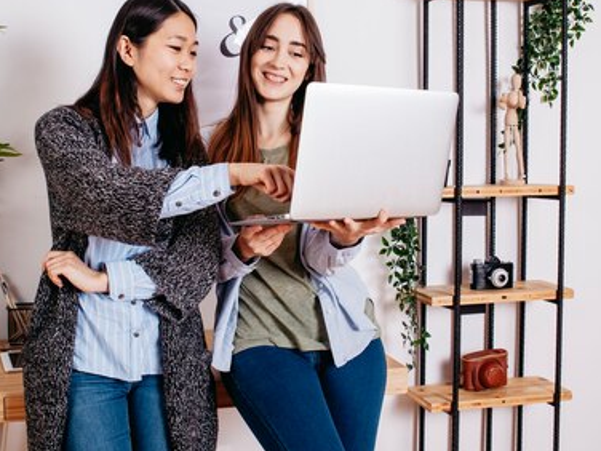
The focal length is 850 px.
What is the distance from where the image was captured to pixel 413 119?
141 cm

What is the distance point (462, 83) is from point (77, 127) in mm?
1272

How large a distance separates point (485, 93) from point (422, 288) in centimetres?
61

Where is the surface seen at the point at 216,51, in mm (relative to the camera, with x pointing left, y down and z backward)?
(224, -463, -2237)

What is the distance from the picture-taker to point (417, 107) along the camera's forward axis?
1.40 meters

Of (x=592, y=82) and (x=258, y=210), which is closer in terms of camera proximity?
(x=258, y=210)

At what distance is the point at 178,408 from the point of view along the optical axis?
5.13 ft

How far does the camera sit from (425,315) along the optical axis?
99.6 inches

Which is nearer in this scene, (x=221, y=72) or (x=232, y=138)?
(x=232, y=138)

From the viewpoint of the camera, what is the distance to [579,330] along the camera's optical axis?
2.71 metres

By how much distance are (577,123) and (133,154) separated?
1.56 m

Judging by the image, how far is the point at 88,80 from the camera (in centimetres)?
219

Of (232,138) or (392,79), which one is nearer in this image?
(232,138)

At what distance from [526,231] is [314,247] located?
3.54ft

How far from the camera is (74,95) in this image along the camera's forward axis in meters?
2.18

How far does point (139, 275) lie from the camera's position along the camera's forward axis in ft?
5.07

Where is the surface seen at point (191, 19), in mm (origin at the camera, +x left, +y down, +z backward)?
(213, -400, -1625)

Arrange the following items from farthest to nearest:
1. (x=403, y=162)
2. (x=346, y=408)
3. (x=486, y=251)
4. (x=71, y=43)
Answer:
(x=486, y=251), (x=71, y=43), (x=346, y=408), (x=403, y=162)

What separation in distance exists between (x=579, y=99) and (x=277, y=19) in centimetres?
123

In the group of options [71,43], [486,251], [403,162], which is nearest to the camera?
[403,162]

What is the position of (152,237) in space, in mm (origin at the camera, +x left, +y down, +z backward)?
(254, 21, -1445)

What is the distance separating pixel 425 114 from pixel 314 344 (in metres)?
0.55

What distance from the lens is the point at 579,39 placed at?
2.57 m
